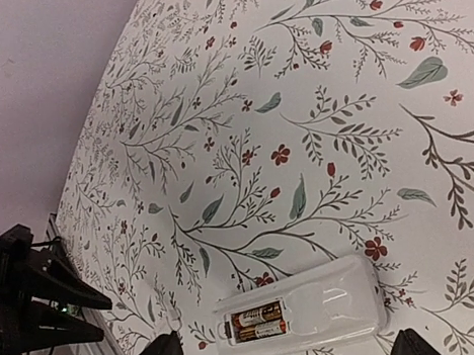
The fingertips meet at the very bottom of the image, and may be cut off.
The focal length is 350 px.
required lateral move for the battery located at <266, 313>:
left
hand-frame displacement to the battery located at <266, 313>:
0.4 inches to the left, 3.2 inches down, 3.6 inches forward
